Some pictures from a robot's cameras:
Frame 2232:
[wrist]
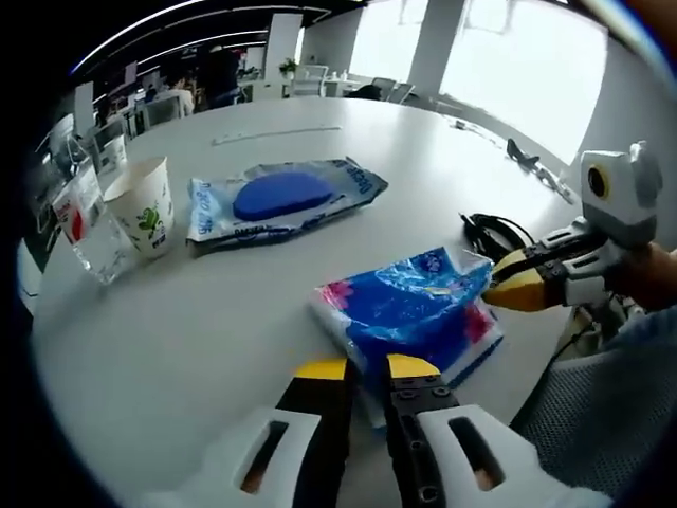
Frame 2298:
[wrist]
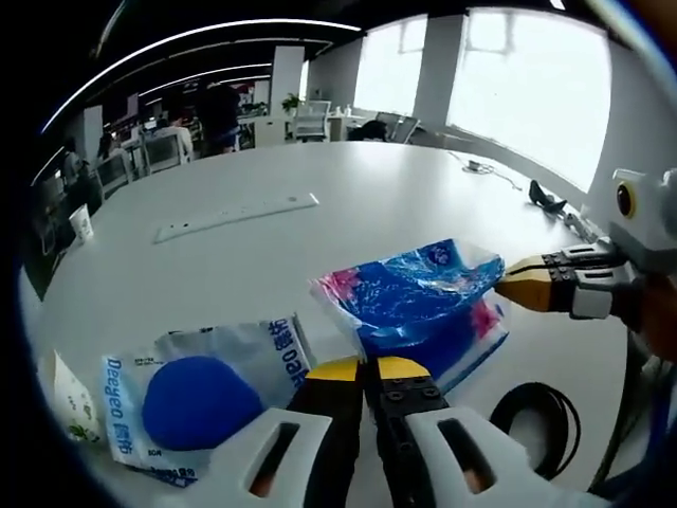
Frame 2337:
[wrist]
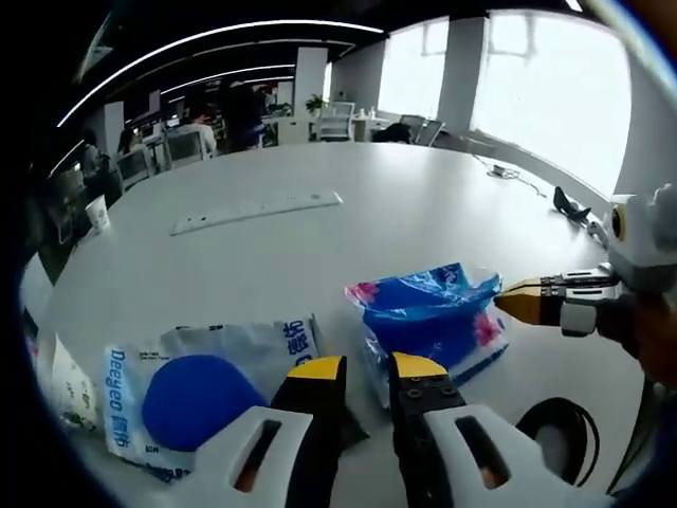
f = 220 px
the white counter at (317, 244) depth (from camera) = 26.8 centimeters
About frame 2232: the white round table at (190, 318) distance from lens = 12.7 centimeters
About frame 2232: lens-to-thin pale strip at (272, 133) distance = 39.4 centimeters
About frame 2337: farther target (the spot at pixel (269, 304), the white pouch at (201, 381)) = the spot at pixel (269, 304)
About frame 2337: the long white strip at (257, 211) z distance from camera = 32.5 centimeters
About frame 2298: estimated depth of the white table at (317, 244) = 28.3 centimeters
